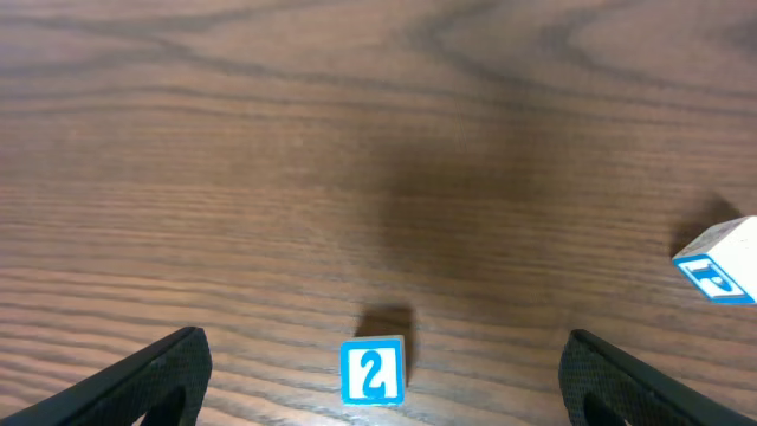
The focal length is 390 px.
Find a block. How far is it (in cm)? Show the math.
Pixel: (371, 355)
Opposite edges: (341, 370), (403, 370)
Span in the image = 403 - 341 = 62 px
Actual span ~ 3.0 cm
Depth = focal length * actual span / span in the image = 390 * 3.0 / 62 = 18.9 cm
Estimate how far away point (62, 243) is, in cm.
25.3
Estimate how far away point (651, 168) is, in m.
0.22
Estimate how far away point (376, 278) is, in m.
0.22
